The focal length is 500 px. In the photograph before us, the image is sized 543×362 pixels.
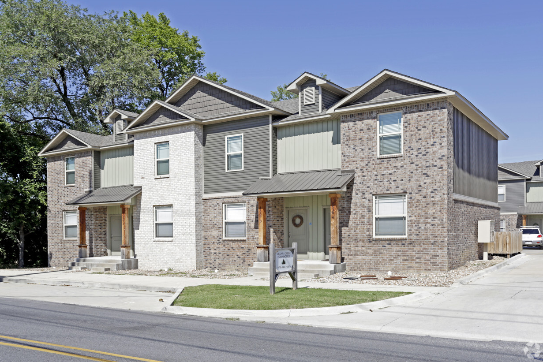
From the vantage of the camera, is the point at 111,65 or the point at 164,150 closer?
the point at 164,150

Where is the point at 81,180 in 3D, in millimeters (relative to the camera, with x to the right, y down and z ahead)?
(-10457, -24, 27786)

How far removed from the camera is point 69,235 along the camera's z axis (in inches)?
1096

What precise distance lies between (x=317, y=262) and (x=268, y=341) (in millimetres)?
11235

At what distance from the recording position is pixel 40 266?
99.7 feet

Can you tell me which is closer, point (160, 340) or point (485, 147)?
point (160, 340)

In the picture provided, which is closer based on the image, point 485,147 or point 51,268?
point 485,147

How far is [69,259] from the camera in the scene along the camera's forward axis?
90.4 feet

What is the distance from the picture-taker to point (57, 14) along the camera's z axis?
117ft

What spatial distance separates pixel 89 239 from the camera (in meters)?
26.7

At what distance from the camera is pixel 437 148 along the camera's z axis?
676 inches

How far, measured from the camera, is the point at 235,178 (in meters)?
21.9

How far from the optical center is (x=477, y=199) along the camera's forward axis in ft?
70.0

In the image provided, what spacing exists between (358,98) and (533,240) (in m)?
25.3

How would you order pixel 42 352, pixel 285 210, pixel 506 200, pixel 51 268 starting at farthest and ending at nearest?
pixel 506 200 > pixel 51 268 > pixel 285 210 > pixel 42 352

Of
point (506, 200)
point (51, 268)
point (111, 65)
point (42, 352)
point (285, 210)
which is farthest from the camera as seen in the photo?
point (506, 200)

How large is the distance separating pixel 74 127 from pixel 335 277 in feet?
89.4

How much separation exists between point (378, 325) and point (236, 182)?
12.9 meters

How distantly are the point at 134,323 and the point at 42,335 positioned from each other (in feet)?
6.10

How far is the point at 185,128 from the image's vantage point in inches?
897

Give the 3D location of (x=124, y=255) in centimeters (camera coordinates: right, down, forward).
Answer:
(-702, 355, 2402)

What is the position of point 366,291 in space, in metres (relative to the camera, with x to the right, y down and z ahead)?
(2.57, 2.98, 13.58)

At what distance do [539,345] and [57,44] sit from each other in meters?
36.9
